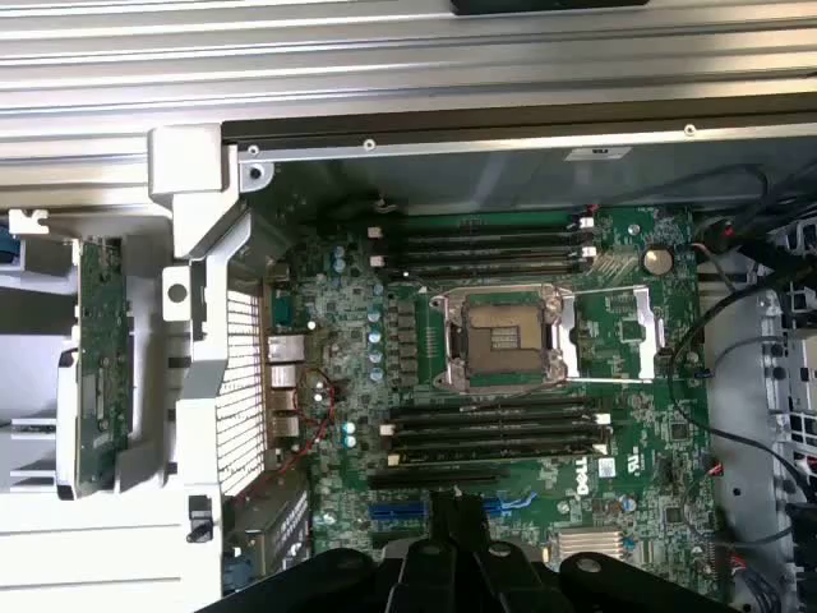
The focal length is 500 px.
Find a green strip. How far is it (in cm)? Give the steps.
Location: (100, 364)
Endpoints: (103, 488), (105, 239)
Size in the image = √((105 - 103)² + (488 - 239)²) = 249 px
Actual size ≈ 16.3 cm
Depth = focal length · actual size / size in the image = 500 · 16.3 / 249 = 32.7 cm
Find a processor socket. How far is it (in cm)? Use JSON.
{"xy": [501, 339], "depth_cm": 35.5}
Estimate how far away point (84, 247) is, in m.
0.299
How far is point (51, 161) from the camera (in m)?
0.388
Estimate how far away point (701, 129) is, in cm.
21.3
